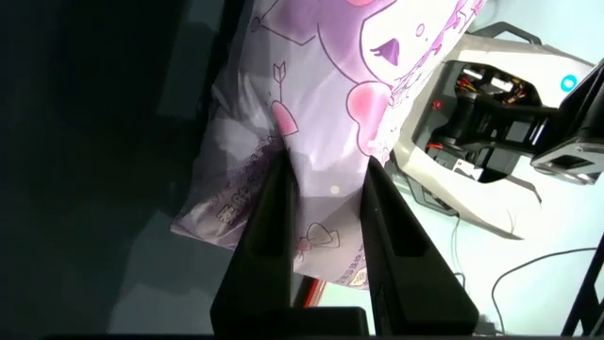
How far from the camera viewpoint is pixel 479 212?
0.905 metres

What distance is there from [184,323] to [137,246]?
77mm

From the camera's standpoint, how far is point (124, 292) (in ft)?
0.804

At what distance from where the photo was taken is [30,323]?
0.810ft

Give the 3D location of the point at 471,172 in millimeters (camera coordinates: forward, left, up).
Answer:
(865, -476, 9)

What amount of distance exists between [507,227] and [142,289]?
101.0 centimetres

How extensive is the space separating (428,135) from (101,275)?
0.897 m

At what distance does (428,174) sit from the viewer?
907 mm

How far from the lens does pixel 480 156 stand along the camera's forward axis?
872mm

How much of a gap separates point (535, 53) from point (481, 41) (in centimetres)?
13.1

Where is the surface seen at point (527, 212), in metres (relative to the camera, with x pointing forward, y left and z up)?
(0.911, -0.668, -0.110)

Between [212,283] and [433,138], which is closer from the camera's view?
[212,283]

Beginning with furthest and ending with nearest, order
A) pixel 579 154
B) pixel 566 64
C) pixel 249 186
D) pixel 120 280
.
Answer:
pixel 566 64 → pixel 579 154 → pixel 120 280 → pixel 249 186

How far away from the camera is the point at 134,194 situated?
0.226 meters

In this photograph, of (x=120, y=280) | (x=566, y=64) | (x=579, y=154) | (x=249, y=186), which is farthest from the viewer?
(x=566, y=64)

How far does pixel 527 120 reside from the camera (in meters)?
0.706

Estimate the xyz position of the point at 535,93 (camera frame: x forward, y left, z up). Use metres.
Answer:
(0.802, -0.610, 0.216)

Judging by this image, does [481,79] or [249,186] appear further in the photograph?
[481,79]

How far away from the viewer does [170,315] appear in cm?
25.3

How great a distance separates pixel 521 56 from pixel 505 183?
1.122ft

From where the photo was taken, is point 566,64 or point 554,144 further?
point 566,64

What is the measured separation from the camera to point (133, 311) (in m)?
0.249

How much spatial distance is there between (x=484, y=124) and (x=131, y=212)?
849mm
